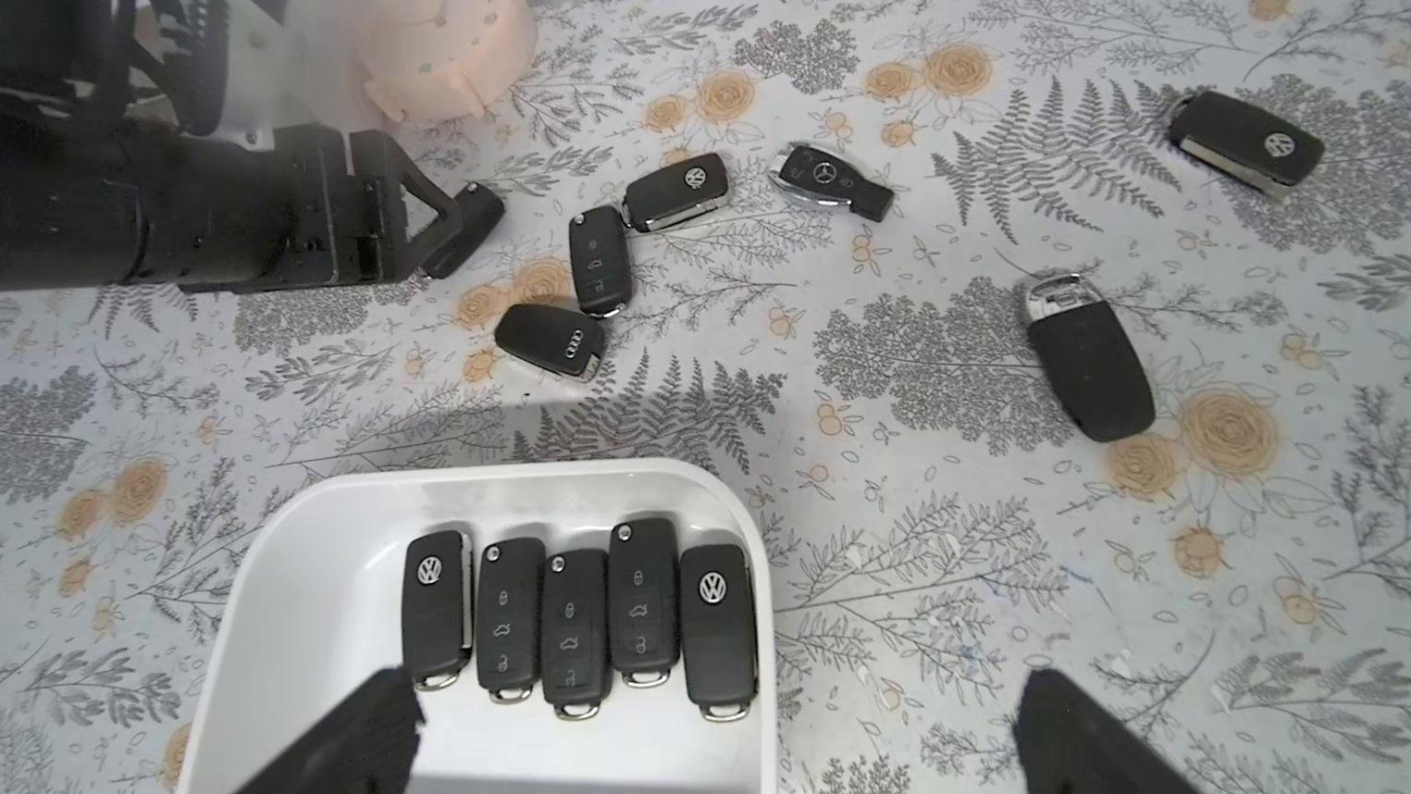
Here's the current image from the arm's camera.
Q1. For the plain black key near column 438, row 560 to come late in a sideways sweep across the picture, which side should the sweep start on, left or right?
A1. right

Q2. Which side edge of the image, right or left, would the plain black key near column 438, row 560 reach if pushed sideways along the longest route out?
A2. right

